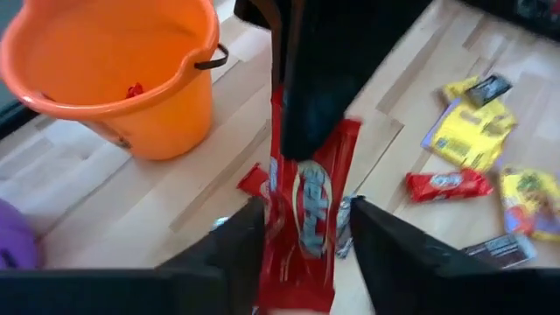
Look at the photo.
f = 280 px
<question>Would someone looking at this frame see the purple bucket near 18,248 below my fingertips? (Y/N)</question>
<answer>Y</answer>
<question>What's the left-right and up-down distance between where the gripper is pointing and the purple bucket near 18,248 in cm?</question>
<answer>23.3 to the left, then 9.6 down</answer>
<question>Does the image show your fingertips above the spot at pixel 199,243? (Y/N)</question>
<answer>Y</answer>
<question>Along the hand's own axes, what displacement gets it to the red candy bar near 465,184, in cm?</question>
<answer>18.6 to the right, then 7.2 down, then 17.9 forward</answer>
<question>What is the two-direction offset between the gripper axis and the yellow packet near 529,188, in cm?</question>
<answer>25.7 to the right, then 7.7 down</answer>
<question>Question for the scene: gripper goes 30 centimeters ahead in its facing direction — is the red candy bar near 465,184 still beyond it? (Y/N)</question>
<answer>N</answer>
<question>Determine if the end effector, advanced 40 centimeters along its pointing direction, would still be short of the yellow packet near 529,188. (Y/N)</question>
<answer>N</answer>
